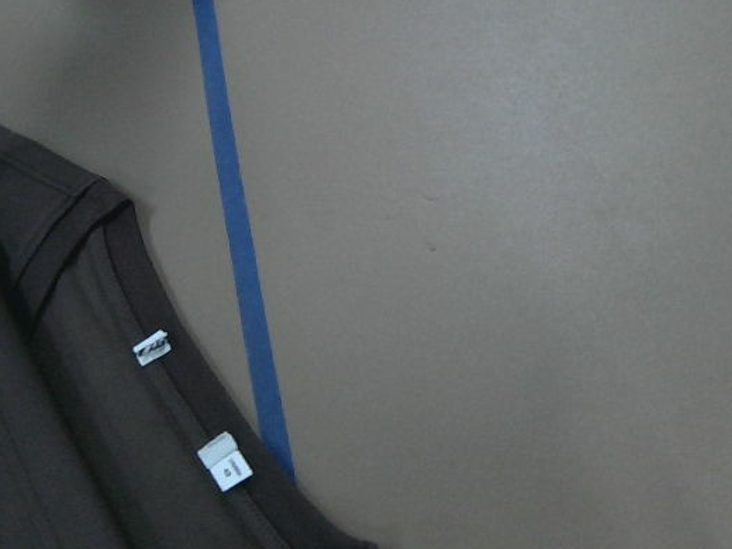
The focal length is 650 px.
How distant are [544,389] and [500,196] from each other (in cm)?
7.5

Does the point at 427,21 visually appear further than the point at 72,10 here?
No

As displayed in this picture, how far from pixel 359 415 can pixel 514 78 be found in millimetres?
151

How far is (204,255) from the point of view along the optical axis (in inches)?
10.41

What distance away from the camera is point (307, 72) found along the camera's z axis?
11.25 inches

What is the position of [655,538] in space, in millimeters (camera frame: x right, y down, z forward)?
(92, 84, 213)

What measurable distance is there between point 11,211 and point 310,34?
0.507 ft

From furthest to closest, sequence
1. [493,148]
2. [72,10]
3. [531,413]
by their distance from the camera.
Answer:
1. [72,10]
2. [493,148]
3. [531,413]

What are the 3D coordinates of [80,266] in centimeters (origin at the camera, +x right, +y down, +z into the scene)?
(-11.9, -0.3, 26.7)

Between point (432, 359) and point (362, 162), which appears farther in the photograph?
point (362, 162)

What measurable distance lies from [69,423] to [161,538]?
0.058 metres

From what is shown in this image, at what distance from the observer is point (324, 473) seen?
0.232 metres

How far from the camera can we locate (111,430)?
244 millimetres

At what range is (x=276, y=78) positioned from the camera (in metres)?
0.287

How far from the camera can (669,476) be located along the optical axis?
218 mm

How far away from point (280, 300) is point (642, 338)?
13.2 cm

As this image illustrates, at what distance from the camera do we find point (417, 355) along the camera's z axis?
24.1cm

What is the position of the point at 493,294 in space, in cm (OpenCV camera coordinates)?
(4.7, 0.8, 24.4)

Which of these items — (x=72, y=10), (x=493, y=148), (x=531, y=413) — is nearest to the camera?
(x=531, y=413)

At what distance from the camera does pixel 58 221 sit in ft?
0.898

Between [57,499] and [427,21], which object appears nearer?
[57,499]

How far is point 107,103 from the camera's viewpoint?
0.965 feet

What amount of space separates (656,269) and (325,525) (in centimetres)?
14.8
